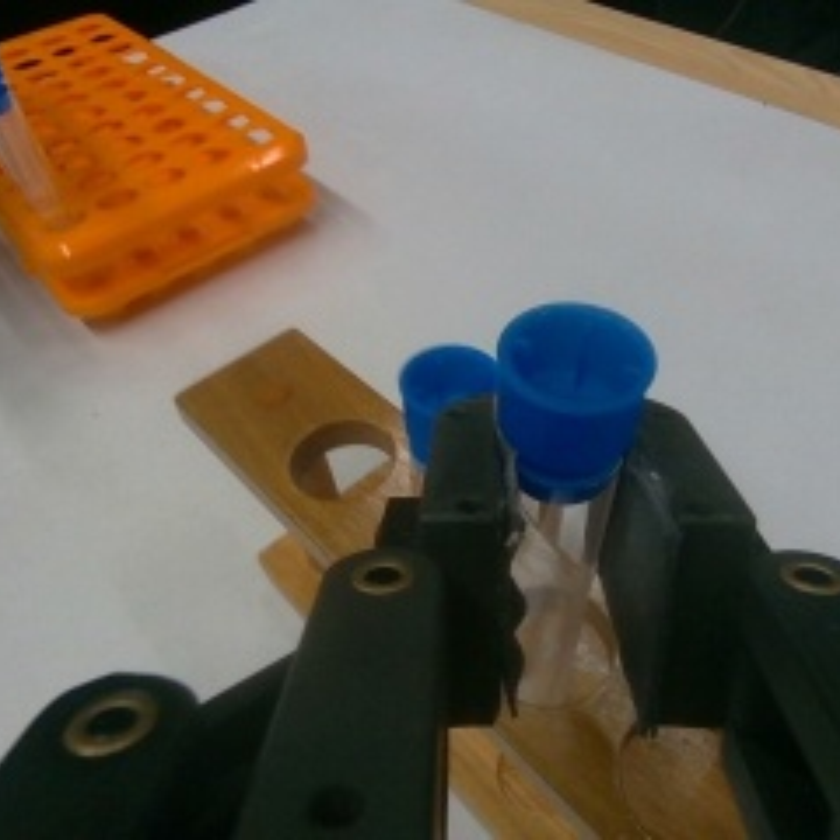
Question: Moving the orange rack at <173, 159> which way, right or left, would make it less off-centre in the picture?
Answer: right

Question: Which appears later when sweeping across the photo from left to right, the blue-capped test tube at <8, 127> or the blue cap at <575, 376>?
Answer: the blue cap

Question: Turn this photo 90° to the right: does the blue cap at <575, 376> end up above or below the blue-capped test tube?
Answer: below

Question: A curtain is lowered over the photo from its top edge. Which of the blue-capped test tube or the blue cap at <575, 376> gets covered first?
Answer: the blue-capped test tube

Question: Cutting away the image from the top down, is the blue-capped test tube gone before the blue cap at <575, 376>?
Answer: yes

